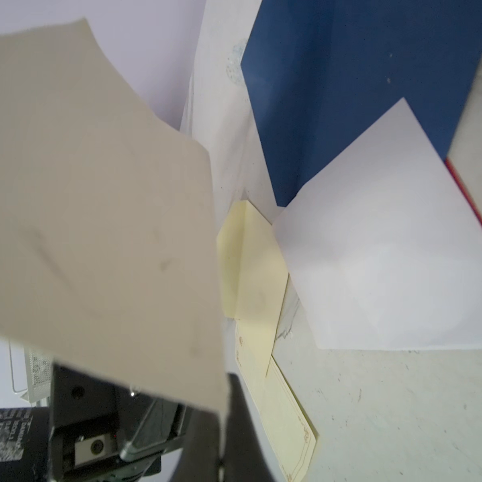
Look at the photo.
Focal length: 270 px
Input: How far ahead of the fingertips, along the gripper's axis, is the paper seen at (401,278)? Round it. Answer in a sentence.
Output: Measured along the approach axis, the fingertips are short of the paper seen at (401,278) by 0.08 m.
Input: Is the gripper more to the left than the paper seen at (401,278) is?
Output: yes
